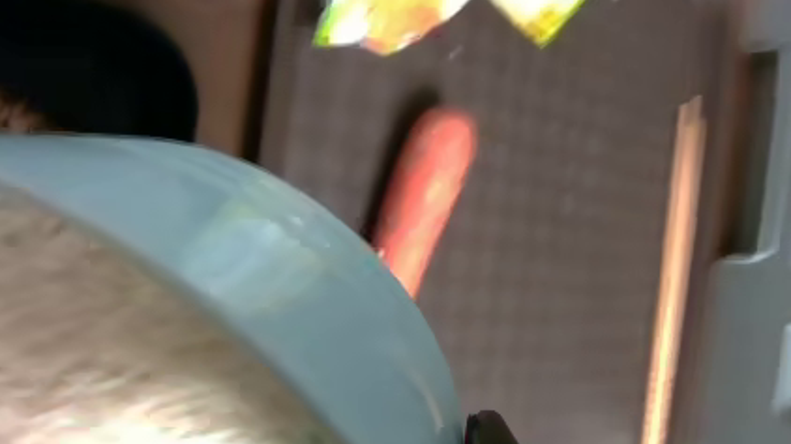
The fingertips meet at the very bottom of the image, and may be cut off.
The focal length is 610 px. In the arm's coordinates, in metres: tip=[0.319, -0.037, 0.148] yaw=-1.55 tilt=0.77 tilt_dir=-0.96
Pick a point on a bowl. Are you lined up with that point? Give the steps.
Bowl: pixel (319, 300)
Going straight down, the gripper lands at: (179, 298)
Error right in the picture ≈ -0.023 m (as if seen from straight overhead; perspective puts the point's pixel right of the landing spot)
Error up in the picture ≈ 0.025 m
Picture right, in the arm's axes = (cos(yaw), sin(yaw)) = (cos(-1.55), sin(-1.55)) = (0.021, -1.000)
Picture up, in the arm's axes = (-sin(yaw), cos(yaw)) = (1.000, 0.021)
Move = error right × picture right + error up × picture up = -0.023 × (0.021, -1.000) + 0.025 × (1.000, 0.021) = (0.025, 0.024) m
Target = tip + move = (0.319, -0.037) + (0.025, 0.024) = (0.344, -0.013) m
Distance to move = √(0.025² + 0.024²) = 0.035 m
Lined up (within 0.02 m)? 0.035 ≥ 0.02, so no
